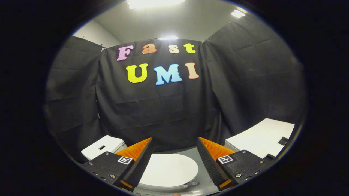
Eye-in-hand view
Query: Could you estimate how far the spot at pixel [227, 114] is from the camera?
Result: Estimated at 925 millimeters.
Query: what is distance of the spot at pixel [114, 95] to the camera
Result: Maybe 1003 millimeters.
Query: Let me know whether the spot at pixel [171, 38] is farther from the camera than 800 millimeters.
Result: yep
Query: The spot at pixel [162, 87] — depth?
Result: About 1168 millimeters.
